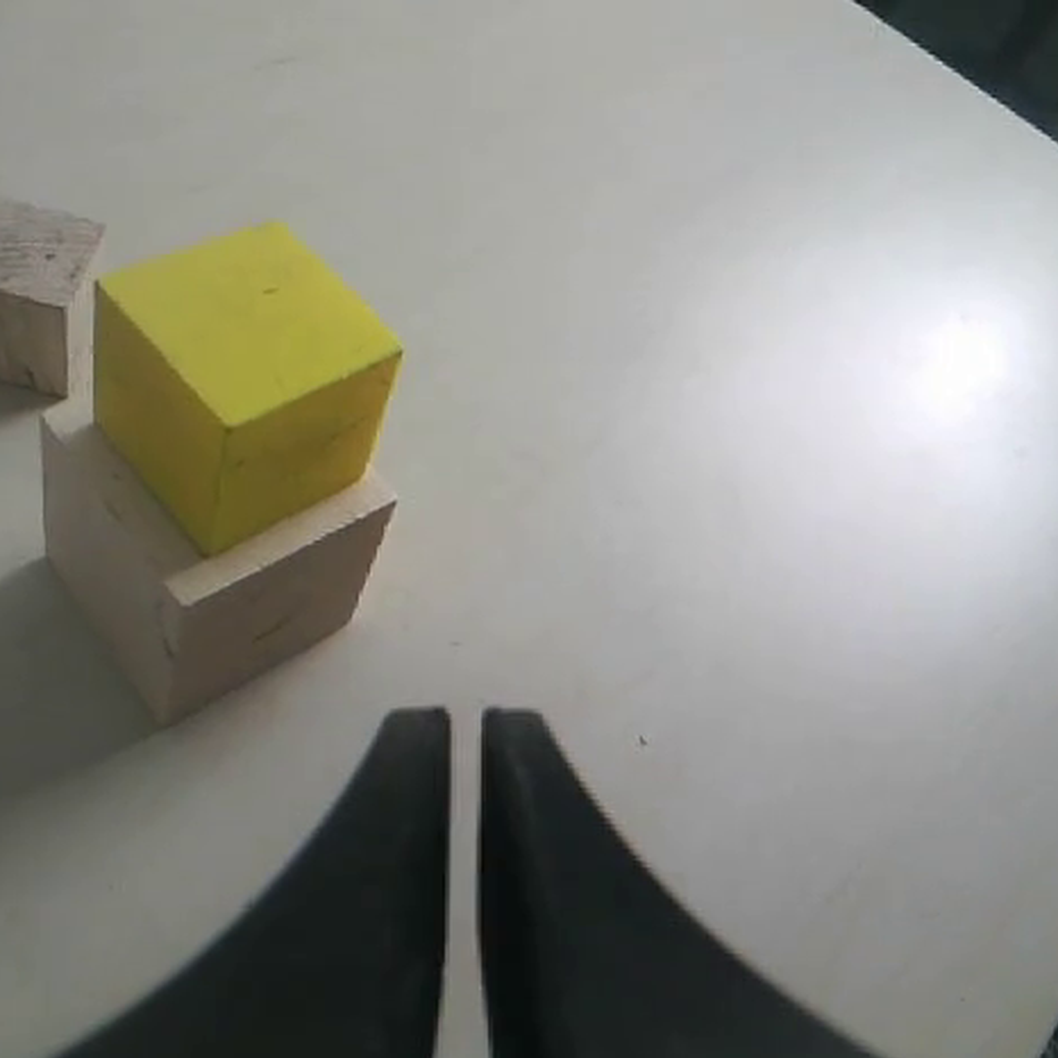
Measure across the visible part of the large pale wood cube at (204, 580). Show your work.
Physical size ≈ 10.7 cm
Edge pixels: (46, 553), (355, 607)
Apparent size = √((355 - 46)² + (607 - 553)²) = 314 px
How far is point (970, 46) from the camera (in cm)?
274.8
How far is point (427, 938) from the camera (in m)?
0.084
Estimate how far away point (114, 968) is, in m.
0.325
